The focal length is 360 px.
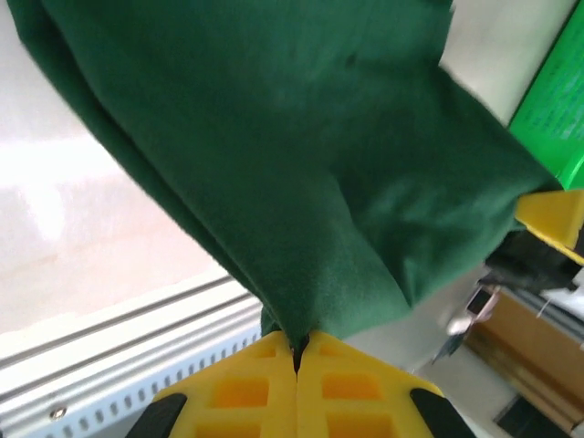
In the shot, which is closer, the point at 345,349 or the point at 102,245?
the point at 345,349

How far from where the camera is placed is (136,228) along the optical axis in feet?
0.715

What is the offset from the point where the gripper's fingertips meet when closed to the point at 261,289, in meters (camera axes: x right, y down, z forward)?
(-0.010, -0.015, 0.007)

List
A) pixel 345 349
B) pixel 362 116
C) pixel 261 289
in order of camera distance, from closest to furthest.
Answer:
pixel 345 349 → pixel 261 289 → pixel 362 116

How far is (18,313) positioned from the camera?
202 mm

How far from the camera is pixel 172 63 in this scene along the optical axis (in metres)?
0.162

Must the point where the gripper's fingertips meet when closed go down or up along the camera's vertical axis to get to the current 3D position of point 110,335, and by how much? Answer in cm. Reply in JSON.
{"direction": "down", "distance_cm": 4.7}

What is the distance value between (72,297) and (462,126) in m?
0.277

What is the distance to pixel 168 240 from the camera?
0.237 m

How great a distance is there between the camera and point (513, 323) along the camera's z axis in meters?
0.973

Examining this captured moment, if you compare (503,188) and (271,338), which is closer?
(271,338)

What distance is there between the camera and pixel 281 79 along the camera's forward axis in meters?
0.208

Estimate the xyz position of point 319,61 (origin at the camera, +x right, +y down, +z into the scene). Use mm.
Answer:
(17, -96, 219)

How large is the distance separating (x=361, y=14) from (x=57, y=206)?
20.5 cm

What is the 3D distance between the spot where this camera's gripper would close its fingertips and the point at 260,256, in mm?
30

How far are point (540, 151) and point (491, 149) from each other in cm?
24.7

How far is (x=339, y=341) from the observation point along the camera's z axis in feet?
0.273

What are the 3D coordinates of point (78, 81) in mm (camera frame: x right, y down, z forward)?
(-82, -52, 136)

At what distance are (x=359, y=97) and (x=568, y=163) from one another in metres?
0.301

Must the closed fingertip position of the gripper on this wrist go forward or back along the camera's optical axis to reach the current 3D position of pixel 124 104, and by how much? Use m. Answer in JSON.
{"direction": "forward", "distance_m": 0.038}

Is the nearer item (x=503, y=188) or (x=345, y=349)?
(x=345, y=349)

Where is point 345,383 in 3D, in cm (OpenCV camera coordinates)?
(1.1, 3.3, 7.2)

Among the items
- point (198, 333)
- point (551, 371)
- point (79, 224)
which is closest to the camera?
point (79, 224)

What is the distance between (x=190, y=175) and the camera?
0.398 ft

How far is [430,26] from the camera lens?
0.824 ft

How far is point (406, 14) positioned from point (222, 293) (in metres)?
0.246

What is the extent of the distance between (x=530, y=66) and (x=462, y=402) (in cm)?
240.2
